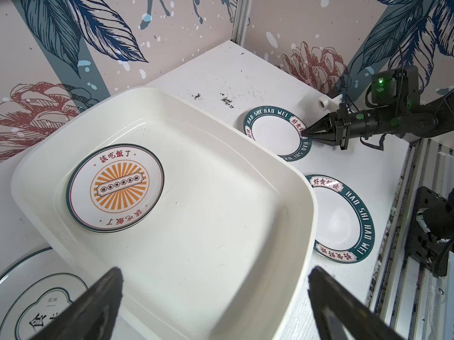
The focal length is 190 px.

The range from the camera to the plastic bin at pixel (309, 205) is 13.8 inches.
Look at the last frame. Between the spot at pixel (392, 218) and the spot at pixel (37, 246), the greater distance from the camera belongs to the spot at pixel (392, 218).
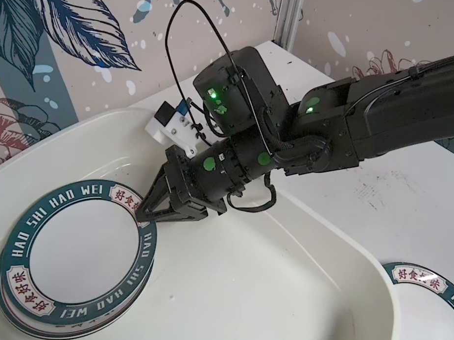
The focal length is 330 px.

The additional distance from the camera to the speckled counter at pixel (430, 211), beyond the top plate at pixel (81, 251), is 5.0 inches.
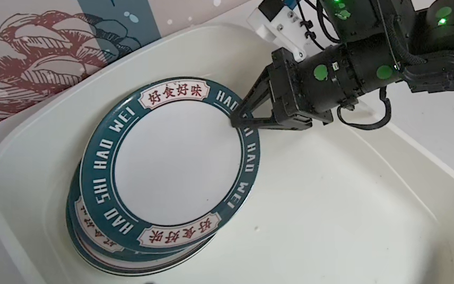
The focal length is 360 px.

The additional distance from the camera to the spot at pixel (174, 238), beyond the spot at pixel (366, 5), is 6.1 inches.
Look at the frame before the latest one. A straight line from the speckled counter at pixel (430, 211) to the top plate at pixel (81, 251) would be 21.7 inches long.
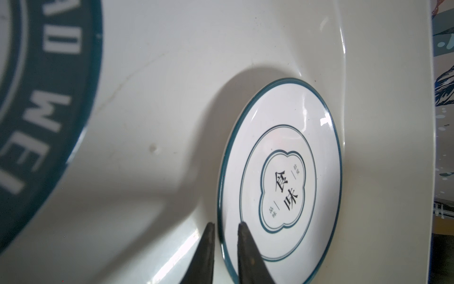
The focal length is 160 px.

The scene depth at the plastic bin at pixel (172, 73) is 3.6 inches.
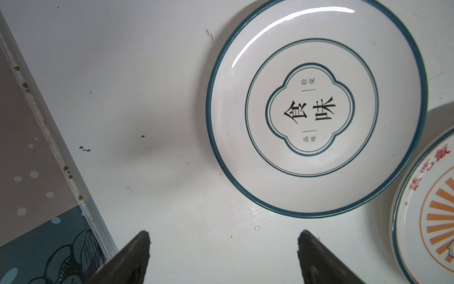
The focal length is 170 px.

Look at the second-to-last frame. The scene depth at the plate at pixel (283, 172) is 5.9 inches.
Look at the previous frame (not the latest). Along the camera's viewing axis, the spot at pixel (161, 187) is 3.7 inches out.
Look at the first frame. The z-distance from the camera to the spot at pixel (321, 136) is 19.5 inches.
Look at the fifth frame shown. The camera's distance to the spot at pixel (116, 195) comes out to 7.2 inches.
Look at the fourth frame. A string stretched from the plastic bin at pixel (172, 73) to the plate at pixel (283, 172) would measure 4.7 inches.
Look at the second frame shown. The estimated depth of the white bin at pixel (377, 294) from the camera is 14.3 inches.
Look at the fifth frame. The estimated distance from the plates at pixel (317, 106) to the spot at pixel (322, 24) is 2.6 inches.
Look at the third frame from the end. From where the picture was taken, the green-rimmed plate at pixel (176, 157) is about 18.9 inches away.
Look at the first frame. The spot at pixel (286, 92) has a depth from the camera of 25.3 inches.
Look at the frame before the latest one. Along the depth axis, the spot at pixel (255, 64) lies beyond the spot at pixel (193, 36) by 1.3 inches.
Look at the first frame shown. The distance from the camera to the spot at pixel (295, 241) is 13.7 inches.
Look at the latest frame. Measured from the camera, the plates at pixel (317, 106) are 6.3 inches away.
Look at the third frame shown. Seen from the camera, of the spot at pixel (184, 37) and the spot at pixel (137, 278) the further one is the spot at pixel (184, 37).
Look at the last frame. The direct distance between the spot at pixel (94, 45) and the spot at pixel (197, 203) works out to 7.2 inches.
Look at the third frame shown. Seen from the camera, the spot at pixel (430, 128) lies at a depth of 19.0 inches.
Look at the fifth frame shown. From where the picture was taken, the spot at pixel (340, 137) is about 6.3 inches away.
